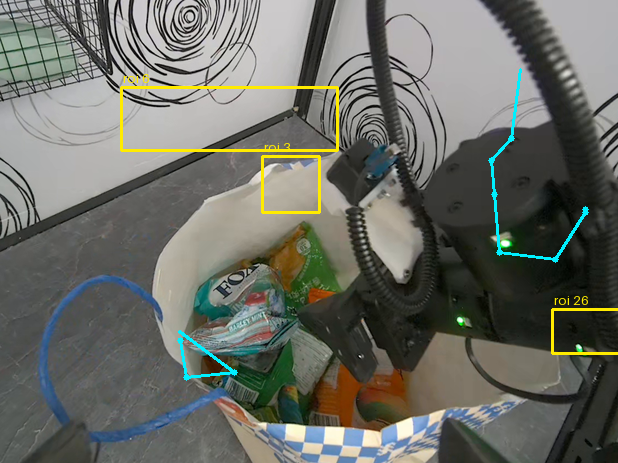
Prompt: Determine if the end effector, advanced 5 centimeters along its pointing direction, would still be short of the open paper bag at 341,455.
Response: yep

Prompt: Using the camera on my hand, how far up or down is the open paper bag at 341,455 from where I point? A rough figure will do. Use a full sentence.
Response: The up/down offset of the open paper bag at 341,455 from the tool axis, in the gripper frame, is 14 centimeters down.

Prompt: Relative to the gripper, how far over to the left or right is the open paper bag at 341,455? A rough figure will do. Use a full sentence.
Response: The left/right gap between the gripper fingers and the open paper bag at 341,455 measures 5 centimeters right.

